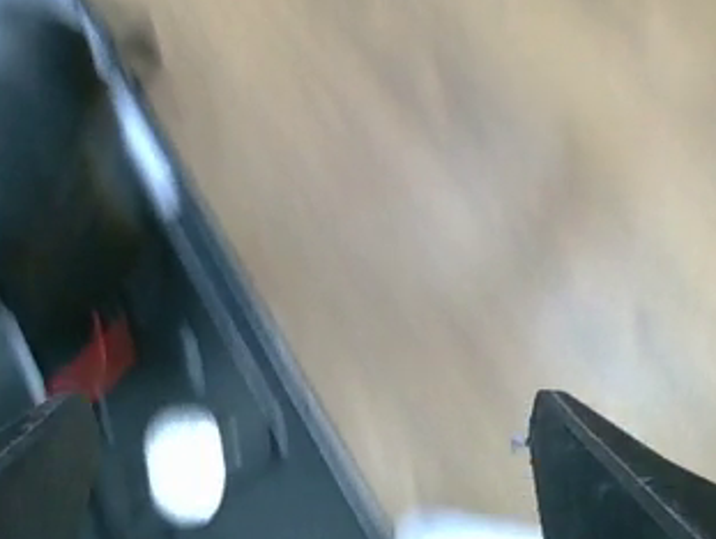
Is pixel (325,58) farther from the camera than pixel (666,521)? Write 1 for yes and 0 for no.

1

Which of these is closer to the viewer: pixel (567,162) or pixel (549,498)?

Pixel (549,498).

Which one's nearer, pixel (339,314) or pixel (21,192)?

Pixel (21,192).

In the actual world, pixel (549,498) is how far from pixel (675,70)?

23.9 cm.

What's the depth to pixel (675,70)?

33.5 cm.

